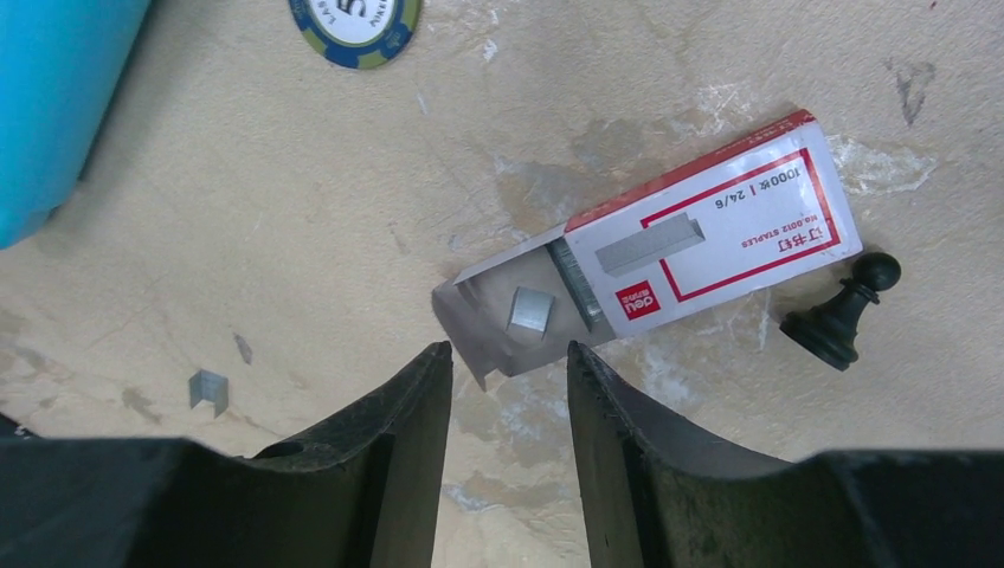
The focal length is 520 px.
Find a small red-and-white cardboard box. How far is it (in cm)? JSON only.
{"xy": [733, 224], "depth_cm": 13.3}
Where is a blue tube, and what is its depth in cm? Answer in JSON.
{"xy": [64, 38], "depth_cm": 13.8}
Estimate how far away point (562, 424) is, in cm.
19.1
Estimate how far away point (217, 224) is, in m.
0.187
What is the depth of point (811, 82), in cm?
12.9
